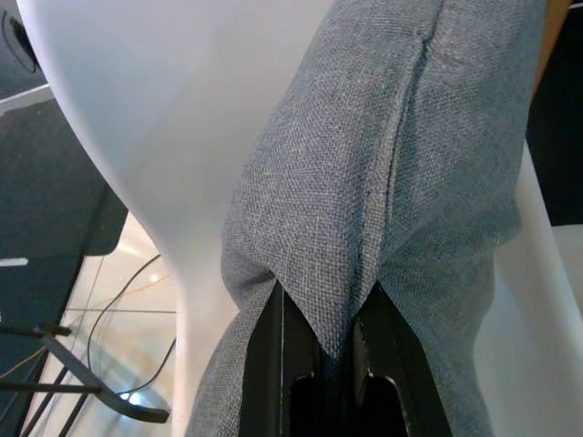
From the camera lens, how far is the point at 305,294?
7.5cm

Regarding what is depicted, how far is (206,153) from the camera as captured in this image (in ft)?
1.25

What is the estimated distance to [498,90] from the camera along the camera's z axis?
0.10 meters

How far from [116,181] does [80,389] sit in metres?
0.96

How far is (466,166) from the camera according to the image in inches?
3.87

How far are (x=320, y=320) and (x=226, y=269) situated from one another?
65 millimetres

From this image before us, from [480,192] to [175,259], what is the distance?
42.9 cm

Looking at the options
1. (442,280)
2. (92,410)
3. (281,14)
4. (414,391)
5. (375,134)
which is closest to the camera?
(414,391)

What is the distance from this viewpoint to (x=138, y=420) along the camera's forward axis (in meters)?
0.97

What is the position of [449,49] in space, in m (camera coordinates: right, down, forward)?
(0.041, -0.044, 0.096)

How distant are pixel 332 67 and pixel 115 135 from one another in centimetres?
33.2

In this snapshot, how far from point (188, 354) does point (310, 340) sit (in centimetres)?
47.8

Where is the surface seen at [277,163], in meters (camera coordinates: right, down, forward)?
(-0.004, -0.013, 0.095)

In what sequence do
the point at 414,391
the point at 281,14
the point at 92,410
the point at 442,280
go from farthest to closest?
the point at 92,410 > the point at 281,14 > the point at 442,280 > the point at 414,391

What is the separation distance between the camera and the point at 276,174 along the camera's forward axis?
3.66 inches

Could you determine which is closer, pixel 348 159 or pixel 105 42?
pixel 348 159

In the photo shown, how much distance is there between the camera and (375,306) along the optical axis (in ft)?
0.25

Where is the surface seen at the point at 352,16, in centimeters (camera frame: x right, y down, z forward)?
(1.8, -5.7, 10.6)

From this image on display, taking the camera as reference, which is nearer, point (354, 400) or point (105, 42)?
point (354, 400)

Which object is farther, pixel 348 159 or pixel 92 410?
pixel 92 410

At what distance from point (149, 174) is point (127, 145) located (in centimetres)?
3.9

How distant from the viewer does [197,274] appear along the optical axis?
0.49 m

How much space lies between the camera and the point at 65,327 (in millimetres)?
1287
